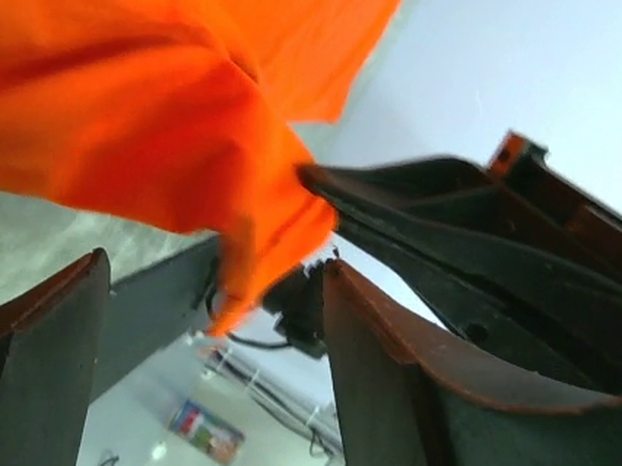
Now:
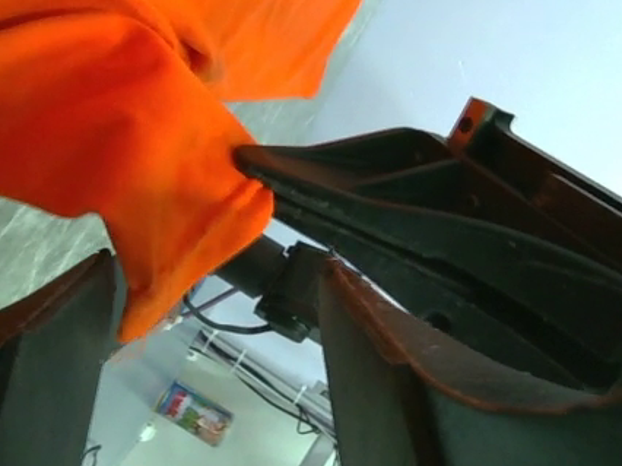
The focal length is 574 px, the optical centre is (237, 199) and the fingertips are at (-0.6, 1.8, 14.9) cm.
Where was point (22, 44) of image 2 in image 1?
[128, 69]
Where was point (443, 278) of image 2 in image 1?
[483, 293]
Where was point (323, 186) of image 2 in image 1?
[379, 205]
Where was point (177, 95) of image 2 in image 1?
[261, 122]
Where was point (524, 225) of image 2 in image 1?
[557, 250]
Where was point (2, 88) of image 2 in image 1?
[115, 108]
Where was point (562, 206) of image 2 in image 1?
[592, 235]
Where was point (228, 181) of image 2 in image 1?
[297, 197]
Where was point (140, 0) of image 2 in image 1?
[208, 29]
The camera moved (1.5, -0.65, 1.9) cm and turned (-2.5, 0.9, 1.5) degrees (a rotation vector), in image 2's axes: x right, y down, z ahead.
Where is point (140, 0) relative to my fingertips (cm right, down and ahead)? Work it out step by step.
Same point in image 1: (208, 29)
Lens distortion: small
With the camera's turn undone = (208, 29) rotated by (2.5, -0.9, -1.5) degrees = (194, 2)
Shift in x = 194 − 140 = 54 px
Pixels from centre = 194 − 237 = -43 px
Depth = (focal length × move right − pixels from centre × move ahead) / shift = (574 × 1.5 − (-43) × 1.9) / 54 = (861 − (-81.7)) / 54 = 942.7 / 54 = 17.5 cm
Right of the camera = (x − centre x) × depth / focal length = (140 − 237) × 17.5 / 574 = -3.0 cm
Down from the camera = (y − centre y) × depth / focal length = (0 − 199) × 17.5 / 574 = -6.1 cm
Offset = (right, down, depth) − fingertips = (-3.0, -6.1, 17.5) − (-0.6, 1.8, 14.9) = (-2.4, -7.9, 2.6) cm
Between the fingers? no
